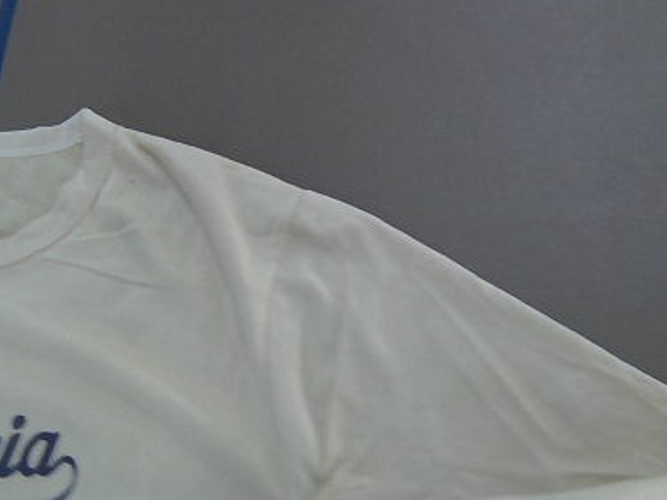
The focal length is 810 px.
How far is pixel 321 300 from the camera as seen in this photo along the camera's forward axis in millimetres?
393

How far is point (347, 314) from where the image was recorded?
0.39 m

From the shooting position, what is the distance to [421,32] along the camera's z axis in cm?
44.4

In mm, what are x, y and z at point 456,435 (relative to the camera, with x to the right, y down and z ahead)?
(55, 83, 363)

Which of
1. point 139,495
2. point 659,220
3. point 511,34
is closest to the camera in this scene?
point 139,495

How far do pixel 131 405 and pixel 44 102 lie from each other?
0.606 feet

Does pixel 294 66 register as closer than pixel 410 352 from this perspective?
No

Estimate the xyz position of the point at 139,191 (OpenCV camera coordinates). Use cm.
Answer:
(-10.2, -3.1, 42.7)

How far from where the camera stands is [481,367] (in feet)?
1.23

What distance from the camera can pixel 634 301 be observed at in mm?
376

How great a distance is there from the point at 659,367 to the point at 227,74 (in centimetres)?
26.6

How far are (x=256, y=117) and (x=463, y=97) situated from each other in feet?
0.36

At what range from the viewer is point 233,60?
1.481ft

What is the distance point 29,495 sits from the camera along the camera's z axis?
0.37m

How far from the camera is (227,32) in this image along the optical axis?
459 mm

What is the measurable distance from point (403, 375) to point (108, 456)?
141 mm

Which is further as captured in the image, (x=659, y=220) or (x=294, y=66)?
(x=294, y=66)

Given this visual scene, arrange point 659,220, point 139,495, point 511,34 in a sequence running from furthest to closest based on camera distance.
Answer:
point 511,34 > point 659,220 > point 139,495

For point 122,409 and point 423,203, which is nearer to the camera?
point 122,409

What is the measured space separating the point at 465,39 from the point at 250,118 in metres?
0.12

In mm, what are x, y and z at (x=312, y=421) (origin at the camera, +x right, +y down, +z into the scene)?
(-10, 78, 371)

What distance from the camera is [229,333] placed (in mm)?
391

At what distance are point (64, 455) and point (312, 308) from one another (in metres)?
0.13
